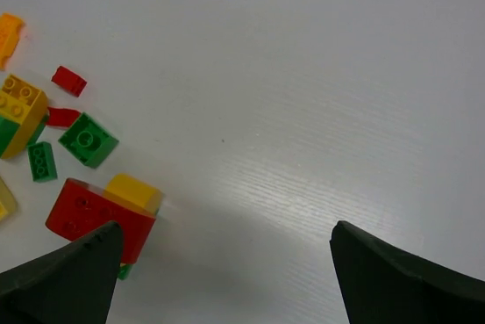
To keep clear of the green square lego at column 87, row 140, which way should the gripper head, right or left, from the camera's view?

Right

To extend this photo's scene beyond the green square lego at column 87, row 140, continuing away from the gripper, should I add canvas on the left or right edge?

Left

